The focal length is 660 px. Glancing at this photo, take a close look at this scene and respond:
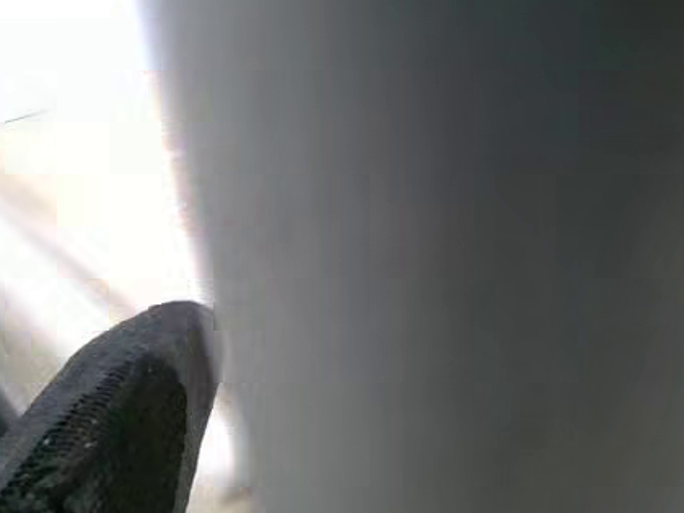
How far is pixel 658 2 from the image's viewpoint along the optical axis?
4.0 centimetres

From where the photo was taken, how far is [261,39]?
0.202 feet

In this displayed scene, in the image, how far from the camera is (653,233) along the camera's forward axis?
0.147 ft

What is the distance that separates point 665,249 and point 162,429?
0.182 ft

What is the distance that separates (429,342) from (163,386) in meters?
0.037

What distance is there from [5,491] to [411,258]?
42mm

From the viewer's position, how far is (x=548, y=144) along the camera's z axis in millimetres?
44

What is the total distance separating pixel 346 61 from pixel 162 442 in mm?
47

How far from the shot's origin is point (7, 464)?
0.209ft

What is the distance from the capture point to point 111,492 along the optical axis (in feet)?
0.212

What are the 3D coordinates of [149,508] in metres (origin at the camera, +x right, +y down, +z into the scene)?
(-0.020, 0.027, 0.071)

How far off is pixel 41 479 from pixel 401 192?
41mm

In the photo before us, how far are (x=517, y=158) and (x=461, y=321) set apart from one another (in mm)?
14

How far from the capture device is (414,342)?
0.054 meters

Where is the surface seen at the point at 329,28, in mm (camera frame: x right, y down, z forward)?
(-1, -19, 54)

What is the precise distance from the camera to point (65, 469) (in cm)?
6.1

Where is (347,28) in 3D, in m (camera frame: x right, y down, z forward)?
(0.001, -0.018, 0.053)

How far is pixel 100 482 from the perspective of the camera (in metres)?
0.063
